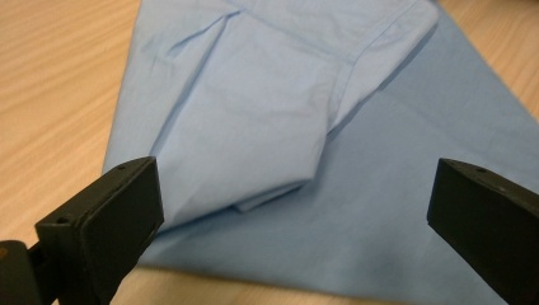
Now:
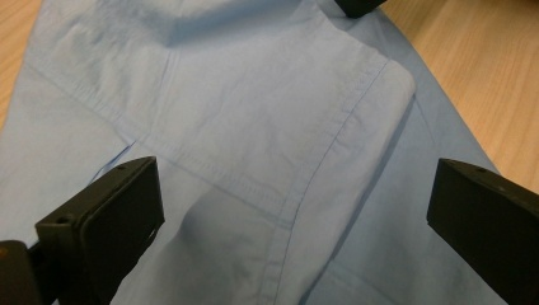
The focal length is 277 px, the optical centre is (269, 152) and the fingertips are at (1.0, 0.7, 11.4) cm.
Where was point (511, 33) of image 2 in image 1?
[507, 7]
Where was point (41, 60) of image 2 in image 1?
out of view
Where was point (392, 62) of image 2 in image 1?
[424, 0]
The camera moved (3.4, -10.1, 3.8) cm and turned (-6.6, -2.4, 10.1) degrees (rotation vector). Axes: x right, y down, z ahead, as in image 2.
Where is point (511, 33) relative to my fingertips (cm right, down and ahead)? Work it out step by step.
Match in image 1: (507, 7)
Lens distortion: small
With the camera's turn undone = (507, 7) rotated by (6.6, 2.4, -10.1) degrees = (513, -90)
Parallax in y = -90 - 33 = -123 px
Pixels from centre = -90 - 152 = -242 px
Depth = (focal length * move down - pixels from centre * move ahead) / parallax = (277 * (-10.1) - (-242) * 3.8) / (-123) = (-2797.7 - (-919.6)) / (-123) = -1878.1 / (-123) = 15.3 cm
Right of the camera = (x - centre x) * depth / focal length = (511 - 269) * 15.3 / 277 = 13.4 cm
Down from the camera = (y - centre y) * depth / focal length = (33 - 152) * 15.3 / 277 = -6.6 cm
From the fingertips = (right, down, depth) - fingertips = (13.4, -6.6, 15.3) - (1.0, 0.7, 11.4) = (12.4, -7.3, 3.9) cm
If I closed now, would that point be between the fingertips? no
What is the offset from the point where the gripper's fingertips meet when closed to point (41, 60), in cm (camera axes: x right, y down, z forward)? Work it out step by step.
Match in image 1: out of view, so can't triangulate
Estimated depth: about 16.2 cm
Right of the camera: about -13.5 cm
Down from the camera: about -5.5 cm
From the fingertips = (right, down, depth) - fingertips = (-13.5, -5.5, 16.2) - (1.0, 0.7, 11.4) = (-14.5, -6.2, 4.8) cm
If I closed now, would that point be between the fingertips? no
